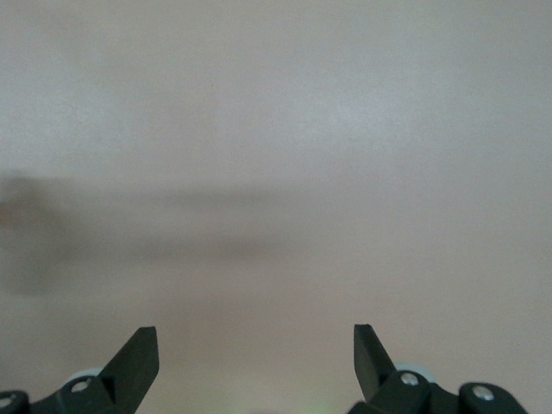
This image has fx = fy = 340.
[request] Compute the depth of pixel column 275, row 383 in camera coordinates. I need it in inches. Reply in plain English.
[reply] Pixel column 275, row 383 sits 26.5 inches from the camera.
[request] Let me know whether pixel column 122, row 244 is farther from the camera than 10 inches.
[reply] yes
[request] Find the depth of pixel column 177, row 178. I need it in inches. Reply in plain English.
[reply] The depth of pixel column 177, row 178 is 23.9 inches.
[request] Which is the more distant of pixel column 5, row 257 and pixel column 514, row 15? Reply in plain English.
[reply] Between pixel column 514, row 15 and pixel column 5, row 257, the one that lies farther from the camera is pixel column 5, row 257.
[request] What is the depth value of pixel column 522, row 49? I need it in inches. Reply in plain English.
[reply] The camera's distance to pixel column 522, row 49 comes out to 21.2 inches.
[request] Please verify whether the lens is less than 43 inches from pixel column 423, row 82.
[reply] yes
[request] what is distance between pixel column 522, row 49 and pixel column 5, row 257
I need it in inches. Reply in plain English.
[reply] The real-world distance between pixel column 522, row 49 and pixel column 5, row 257 is approximately 39.7 inches.
